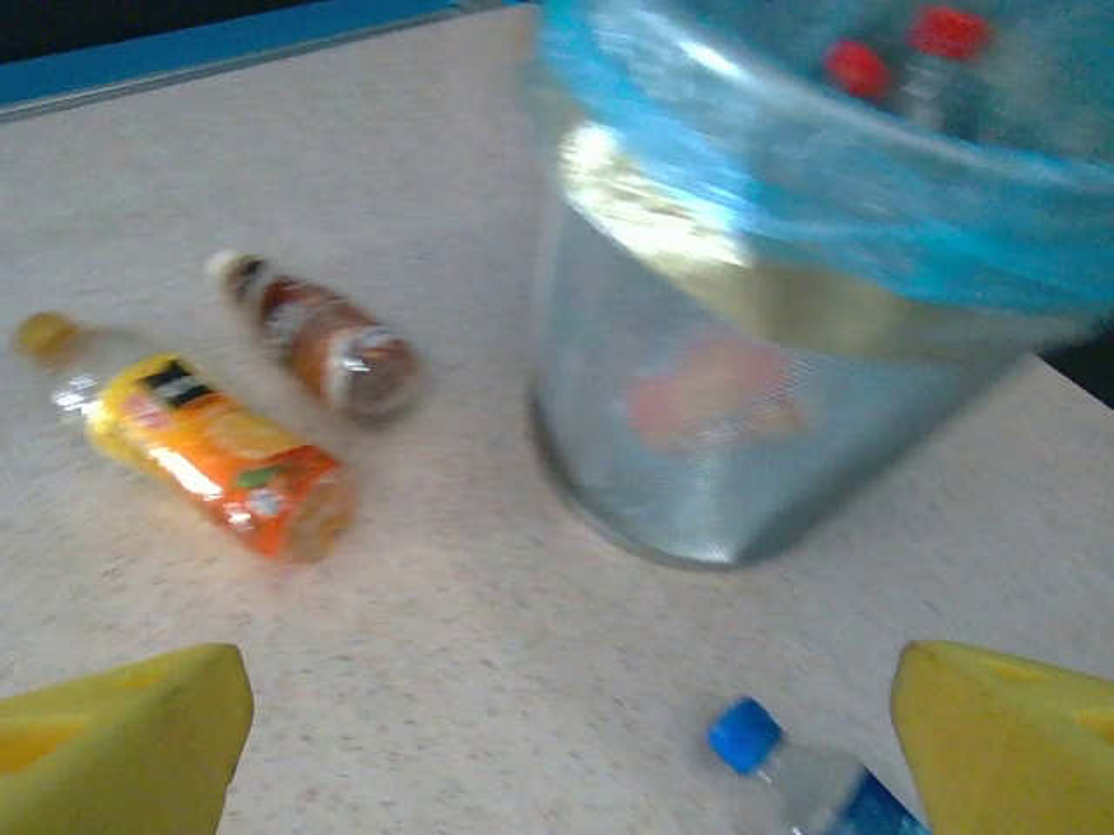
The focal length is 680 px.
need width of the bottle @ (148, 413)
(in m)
0.052 m
